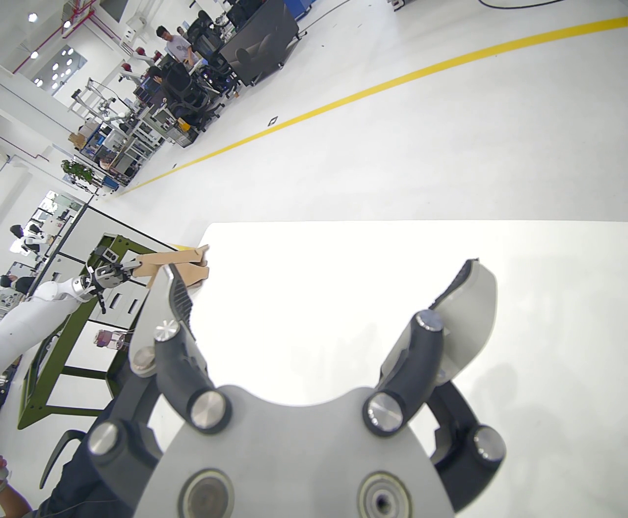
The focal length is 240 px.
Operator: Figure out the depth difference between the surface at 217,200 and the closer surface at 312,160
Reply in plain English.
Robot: Roughly 62.3 cm farther from the camera.
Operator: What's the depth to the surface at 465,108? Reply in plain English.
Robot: 118.6 cm, roughly.
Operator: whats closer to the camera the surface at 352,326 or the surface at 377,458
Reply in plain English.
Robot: Going with the surface at 377,458.
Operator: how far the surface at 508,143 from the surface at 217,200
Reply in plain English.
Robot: Best guess: 233.4 cm.
